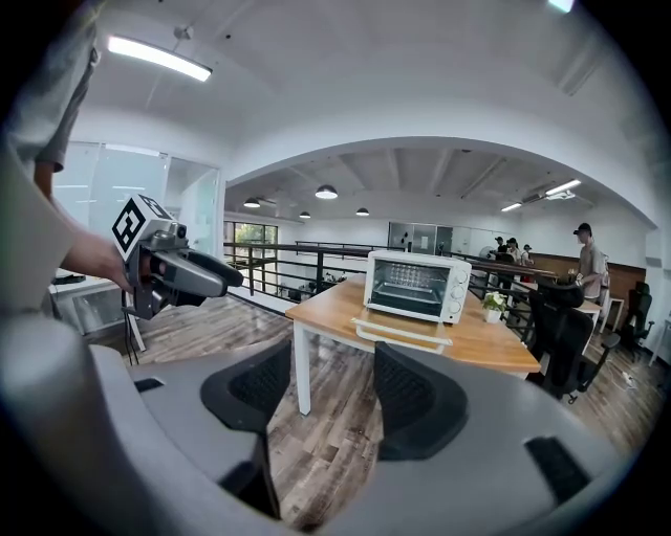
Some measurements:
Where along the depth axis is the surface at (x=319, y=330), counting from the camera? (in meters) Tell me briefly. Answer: The distance from the camera to the surface at (x=319, y=330) is 0.602m.
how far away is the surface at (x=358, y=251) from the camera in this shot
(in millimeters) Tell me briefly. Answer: The camera sees the surface at (x=358, y=251) at a depth of 1694mm.
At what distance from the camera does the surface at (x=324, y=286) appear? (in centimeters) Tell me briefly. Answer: The surface at (x=324, y=286) lies at roughly 200.0cm from the camera.
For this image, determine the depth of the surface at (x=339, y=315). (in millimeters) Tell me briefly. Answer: The surface at (x=339, y=315) sits 668mm from the camera.
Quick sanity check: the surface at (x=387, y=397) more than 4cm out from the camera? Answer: Yes.
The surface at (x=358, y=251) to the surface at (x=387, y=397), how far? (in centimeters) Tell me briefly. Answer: Straight-line distance, the surface at (x=358, y=251) to the surface at (x=387, y=397): 165.2cm.
